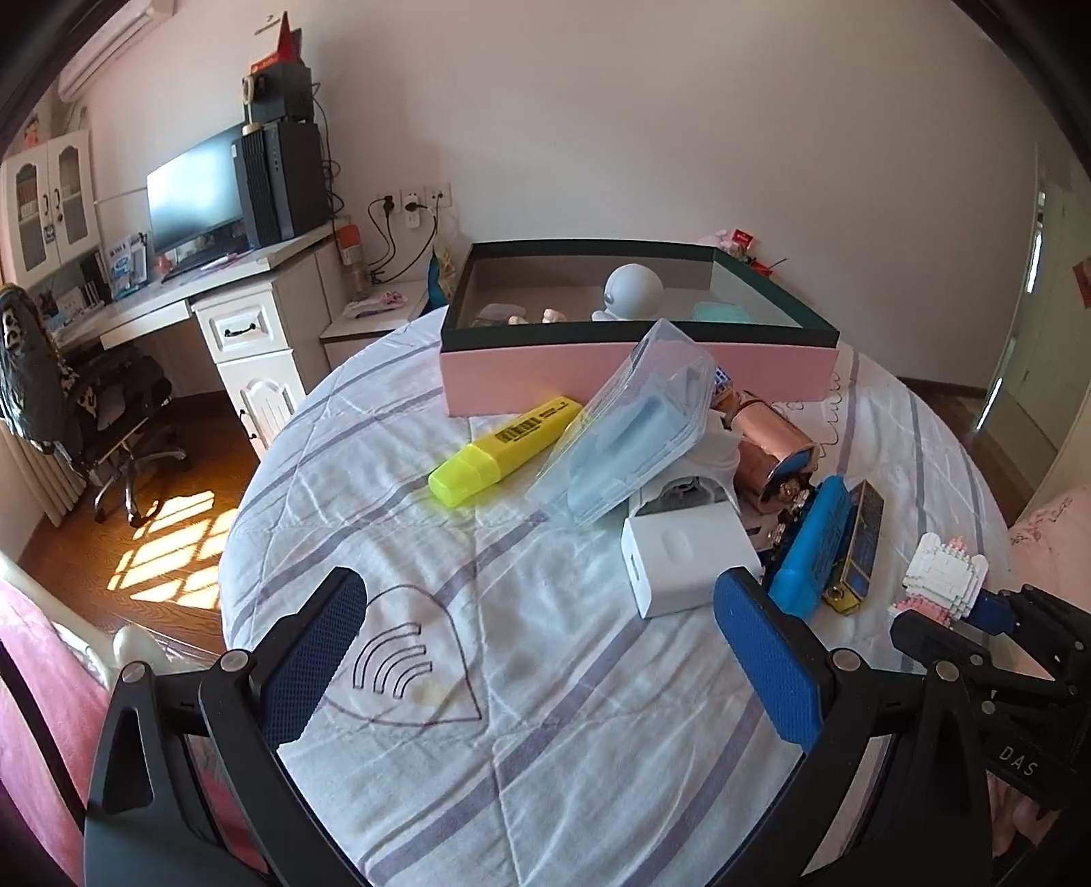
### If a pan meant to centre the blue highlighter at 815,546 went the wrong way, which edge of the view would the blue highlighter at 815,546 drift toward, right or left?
right

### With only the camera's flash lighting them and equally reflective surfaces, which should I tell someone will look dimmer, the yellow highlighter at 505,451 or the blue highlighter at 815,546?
the yellow highlighter

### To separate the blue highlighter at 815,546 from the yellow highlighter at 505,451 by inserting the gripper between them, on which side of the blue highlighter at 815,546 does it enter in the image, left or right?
left

